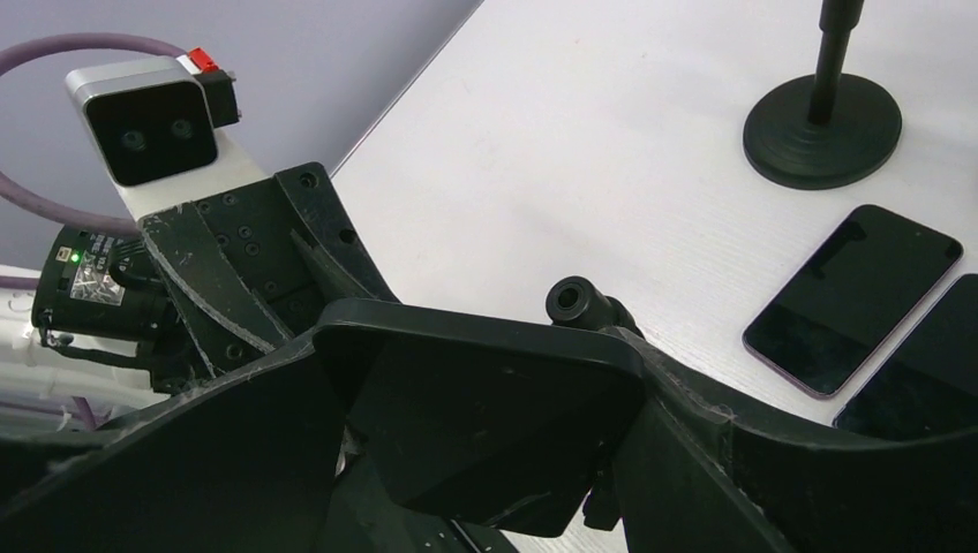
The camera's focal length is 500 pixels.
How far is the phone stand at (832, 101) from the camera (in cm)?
40.8
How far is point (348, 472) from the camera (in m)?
0.47
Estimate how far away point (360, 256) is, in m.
0.21
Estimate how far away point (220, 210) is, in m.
0.20
